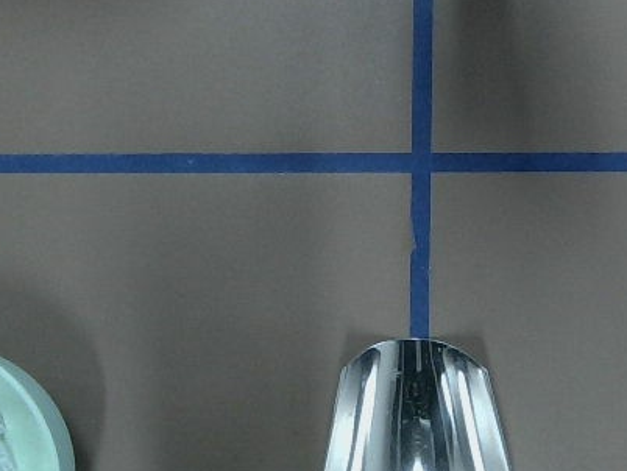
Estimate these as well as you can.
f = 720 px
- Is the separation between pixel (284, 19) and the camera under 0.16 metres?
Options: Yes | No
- No
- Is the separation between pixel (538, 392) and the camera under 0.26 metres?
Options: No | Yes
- No
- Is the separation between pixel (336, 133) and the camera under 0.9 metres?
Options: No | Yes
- Yes
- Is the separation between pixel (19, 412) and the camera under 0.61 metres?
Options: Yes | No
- Yes
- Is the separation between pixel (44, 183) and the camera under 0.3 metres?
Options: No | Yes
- No
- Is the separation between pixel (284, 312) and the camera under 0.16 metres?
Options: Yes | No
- No
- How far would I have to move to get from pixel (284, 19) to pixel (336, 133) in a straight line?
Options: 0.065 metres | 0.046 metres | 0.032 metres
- 0.065 metres
